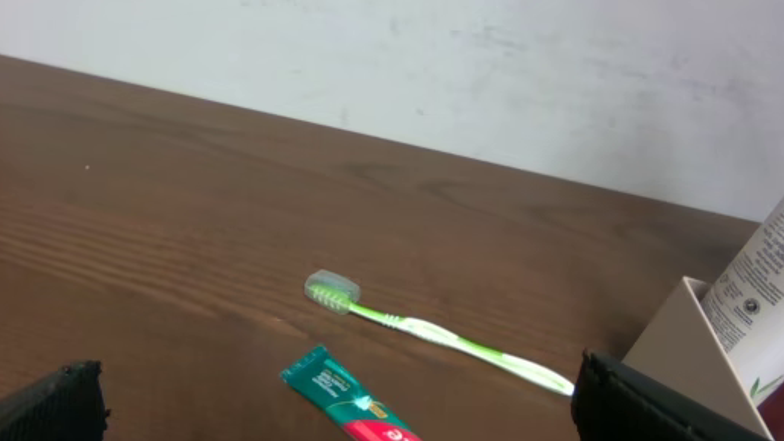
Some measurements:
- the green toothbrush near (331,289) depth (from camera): 0.355 m
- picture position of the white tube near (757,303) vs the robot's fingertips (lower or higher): higher
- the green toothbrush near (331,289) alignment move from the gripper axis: 0.002 m to the right and 0.137 m down
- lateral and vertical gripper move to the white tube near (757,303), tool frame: 0.212 m to the right and 0.077 m down
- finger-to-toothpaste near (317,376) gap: 0.206 m
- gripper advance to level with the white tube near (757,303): 0.126 m
